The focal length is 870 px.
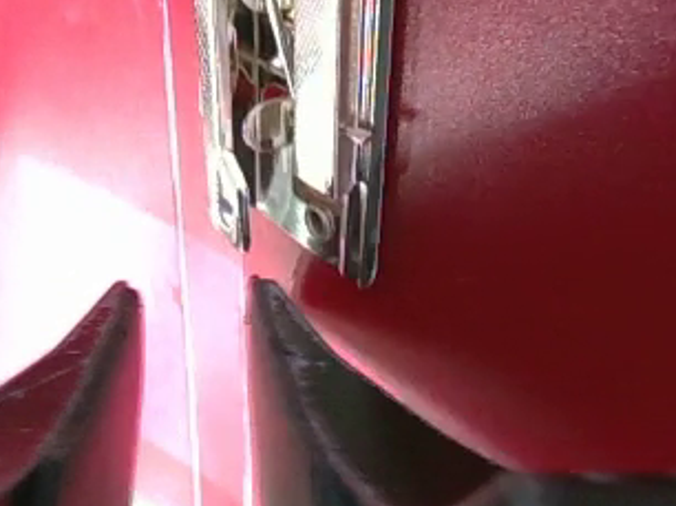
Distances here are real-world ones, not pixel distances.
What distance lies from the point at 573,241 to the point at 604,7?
1.11 inches

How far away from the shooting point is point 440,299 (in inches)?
5.02

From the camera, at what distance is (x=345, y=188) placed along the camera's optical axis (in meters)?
0.130

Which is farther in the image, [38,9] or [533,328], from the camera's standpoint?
[38,9]

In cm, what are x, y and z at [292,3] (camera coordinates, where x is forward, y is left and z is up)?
(12.1, 0.6, 3.5)

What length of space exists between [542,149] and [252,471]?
115 mm

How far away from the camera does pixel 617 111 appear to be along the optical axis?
0.095m

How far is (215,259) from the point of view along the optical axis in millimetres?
169

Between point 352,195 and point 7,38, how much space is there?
115 millimetres

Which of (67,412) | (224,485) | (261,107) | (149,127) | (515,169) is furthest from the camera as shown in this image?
(224,485)

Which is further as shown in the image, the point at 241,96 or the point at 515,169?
the point at 241,96

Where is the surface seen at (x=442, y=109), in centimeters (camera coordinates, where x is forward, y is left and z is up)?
(11.2, -1.3, 1.8)

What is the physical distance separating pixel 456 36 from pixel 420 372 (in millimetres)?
54

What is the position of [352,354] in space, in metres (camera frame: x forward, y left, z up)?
(0.148, -0.002, -0.017)

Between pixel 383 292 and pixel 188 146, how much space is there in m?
0.049

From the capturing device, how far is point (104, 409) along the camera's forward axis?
8.8cm

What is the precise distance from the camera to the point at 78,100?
0.183 metres

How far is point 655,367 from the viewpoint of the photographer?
0.106 m

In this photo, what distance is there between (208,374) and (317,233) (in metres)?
0.064

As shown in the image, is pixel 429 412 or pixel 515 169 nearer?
pixel 515 169

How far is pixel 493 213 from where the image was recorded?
11.4cm

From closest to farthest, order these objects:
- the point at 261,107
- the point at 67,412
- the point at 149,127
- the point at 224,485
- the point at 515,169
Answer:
the point at 67,412, the point at 515,169, the point at 261,107, the point at 149,127, the point at 224,485

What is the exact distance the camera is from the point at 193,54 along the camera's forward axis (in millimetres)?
146
